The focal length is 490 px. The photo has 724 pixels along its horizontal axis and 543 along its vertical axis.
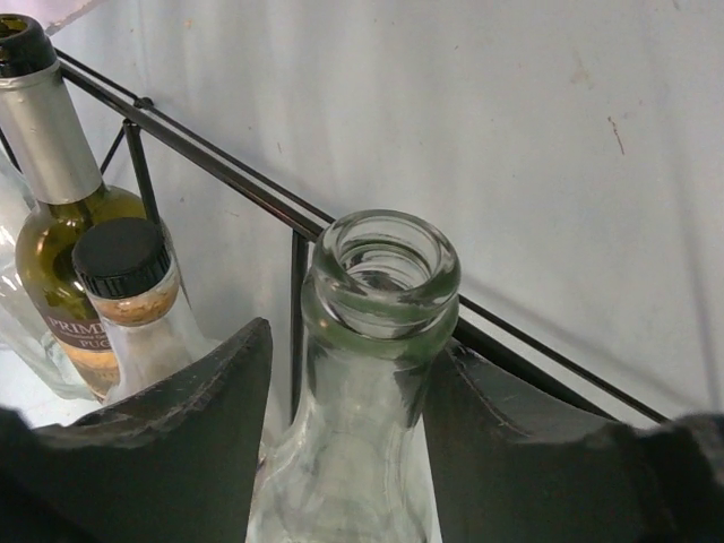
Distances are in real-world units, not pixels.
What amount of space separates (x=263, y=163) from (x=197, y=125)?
0.085 meters

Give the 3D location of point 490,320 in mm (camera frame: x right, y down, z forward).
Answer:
(81, 31, 314)

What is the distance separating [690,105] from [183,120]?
0.385m

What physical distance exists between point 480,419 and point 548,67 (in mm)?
308

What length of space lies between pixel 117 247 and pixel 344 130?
0.252 metres

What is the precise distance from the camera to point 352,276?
0.347 ft

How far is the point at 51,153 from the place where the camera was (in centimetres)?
19.0

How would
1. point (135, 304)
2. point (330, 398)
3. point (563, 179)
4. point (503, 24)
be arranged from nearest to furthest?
point (330, 398) → point (135, 304) → point (563, 179) → point (503, 24)

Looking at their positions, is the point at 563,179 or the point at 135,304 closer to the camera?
the point at 135,304

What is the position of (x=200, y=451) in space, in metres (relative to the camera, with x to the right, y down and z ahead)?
(-0.026, 0.029, 0.078)

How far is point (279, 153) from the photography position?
392 millimetres

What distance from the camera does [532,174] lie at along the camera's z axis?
316 millimetres

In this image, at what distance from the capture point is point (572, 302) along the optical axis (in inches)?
11.75

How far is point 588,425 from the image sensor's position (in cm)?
7.1

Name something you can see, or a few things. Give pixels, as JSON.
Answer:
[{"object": "rack wire", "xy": [222, 170]}]

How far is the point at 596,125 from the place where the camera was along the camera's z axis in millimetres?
306

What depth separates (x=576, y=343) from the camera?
29.5cm

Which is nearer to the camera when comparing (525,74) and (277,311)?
(525,74)
